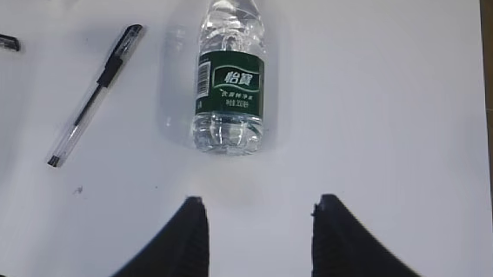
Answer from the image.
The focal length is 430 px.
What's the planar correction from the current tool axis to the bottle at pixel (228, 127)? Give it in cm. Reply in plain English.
Aligning the claw with the bottle at pixel (228, 127) in the gripper's own frame takes 2.2 cm to the left and 7.9 cm down.
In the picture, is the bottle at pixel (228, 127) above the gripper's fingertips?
Yes.
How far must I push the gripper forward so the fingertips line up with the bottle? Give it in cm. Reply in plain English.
In the gripper's forward direction, the gap from the tips to the bottle measures 21.9 cm.
